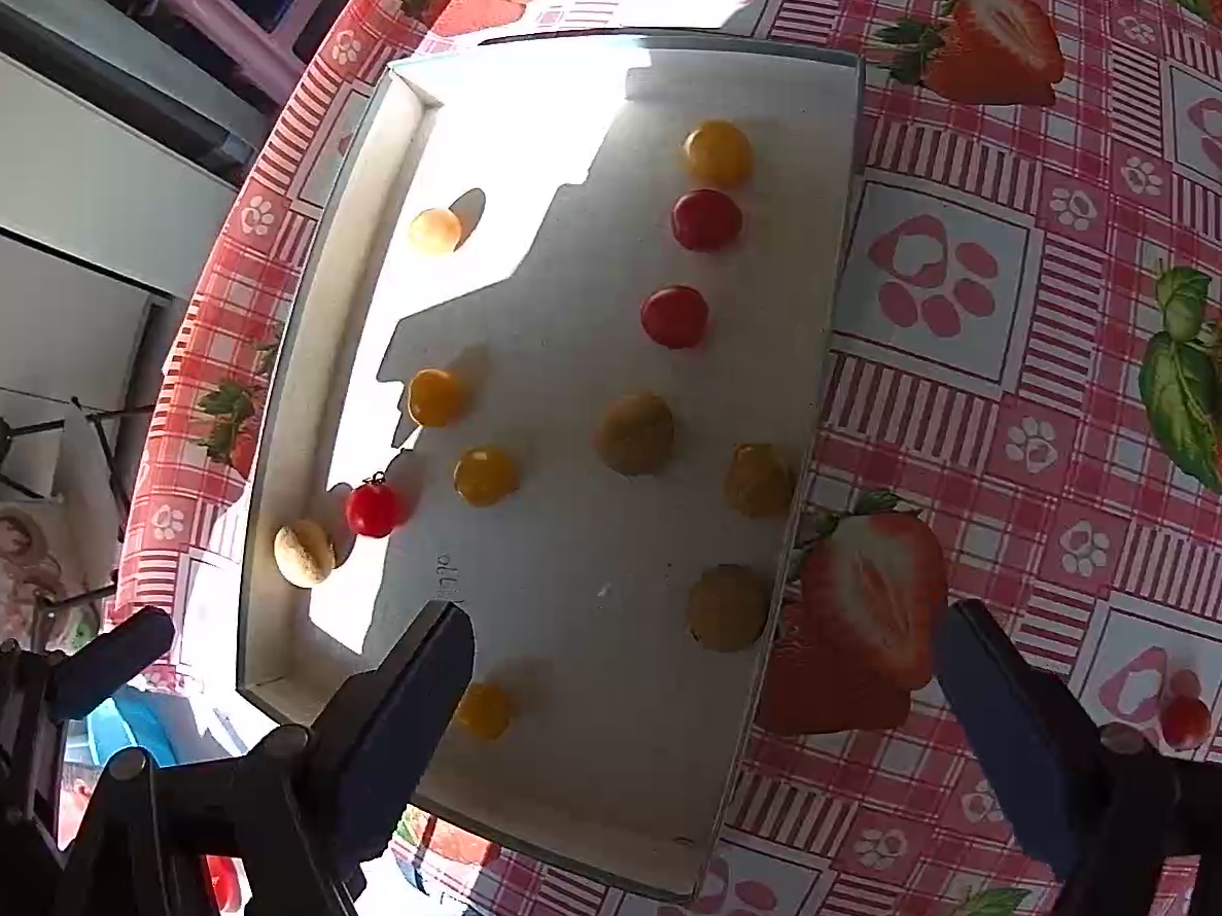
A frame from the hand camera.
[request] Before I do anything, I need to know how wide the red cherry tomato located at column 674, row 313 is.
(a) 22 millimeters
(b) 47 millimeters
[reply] (a) 22 millimeters
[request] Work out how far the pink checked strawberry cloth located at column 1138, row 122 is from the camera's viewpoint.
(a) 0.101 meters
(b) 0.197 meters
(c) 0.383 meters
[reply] (b) 0.197 meters
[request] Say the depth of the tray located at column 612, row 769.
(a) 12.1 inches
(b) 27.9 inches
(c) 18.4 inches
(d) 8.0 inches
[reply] (d) 8.0 inches
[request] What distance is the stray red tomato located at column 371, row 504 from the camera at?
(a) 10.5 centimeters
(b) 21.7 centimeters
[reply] (b) 21.7 centimeters
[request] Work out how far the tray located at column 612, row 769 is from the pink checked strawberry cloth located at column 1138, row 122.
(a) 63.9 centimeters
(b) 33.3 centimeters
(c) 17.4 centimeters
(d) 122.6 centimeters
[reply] (b) 33.3 centimeters
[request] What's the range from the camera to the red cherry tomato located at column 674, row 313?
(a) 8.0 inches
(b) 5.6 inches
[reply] (a) 8.0 inches
